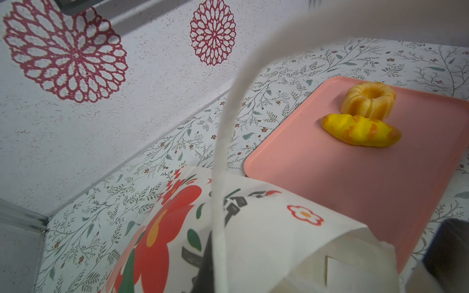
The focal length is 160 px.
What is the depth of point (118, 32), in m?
0.401
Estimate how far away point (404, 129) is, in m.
0.323
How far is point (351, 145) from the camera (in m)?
0.335
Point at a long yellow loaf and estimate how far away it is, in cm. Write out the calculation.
Pixel: (359, 130)
Edge pixels: (359, 145), (363, 117)
Size in the image = sqrt((363 - 359)^2 + (145 - 117)^2) = 28 px
Real size: about 5.2 cm
Depth = focal length * real size / size in the image = 160 * 5.2 / 28 = 29.7 cm
